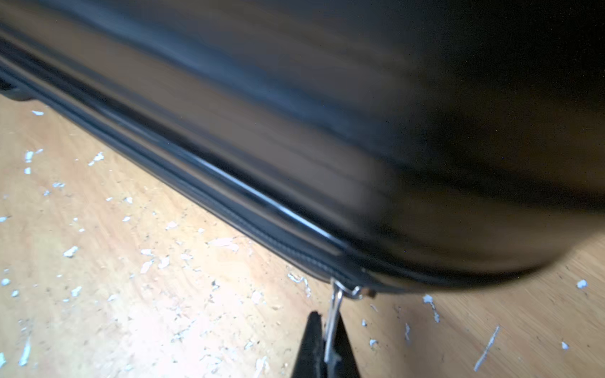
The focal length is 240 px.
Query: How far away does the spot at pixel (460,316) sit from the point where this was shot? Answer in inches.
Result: 6.0
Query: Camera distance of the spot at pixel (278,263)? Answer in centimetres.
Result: 17.2
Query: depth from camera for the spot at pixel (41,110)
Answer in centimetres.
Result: 24.2
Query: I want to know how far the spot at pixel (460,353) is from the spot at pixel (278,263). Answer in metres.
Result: 0.126
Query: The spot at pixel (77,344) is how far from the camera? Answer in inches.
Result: 6.1
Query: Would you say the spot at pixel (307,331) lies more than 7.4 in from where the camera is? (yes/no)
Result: No
